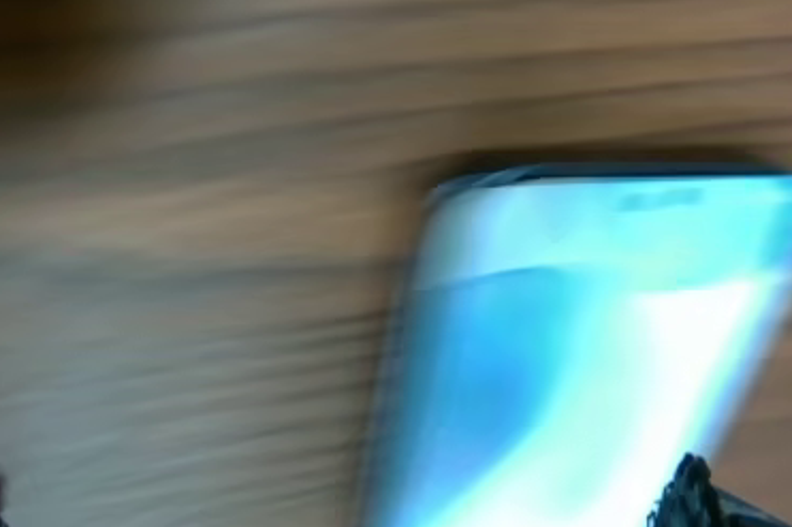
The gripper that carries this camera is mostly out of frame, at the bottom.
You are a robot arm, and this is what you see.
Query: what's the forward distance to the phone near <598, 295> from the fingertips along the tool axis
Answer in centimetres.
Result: It's 3.0 cm.
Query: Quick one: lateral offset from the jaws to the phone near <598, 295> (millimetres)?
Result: About 44 mm to the right, I think.
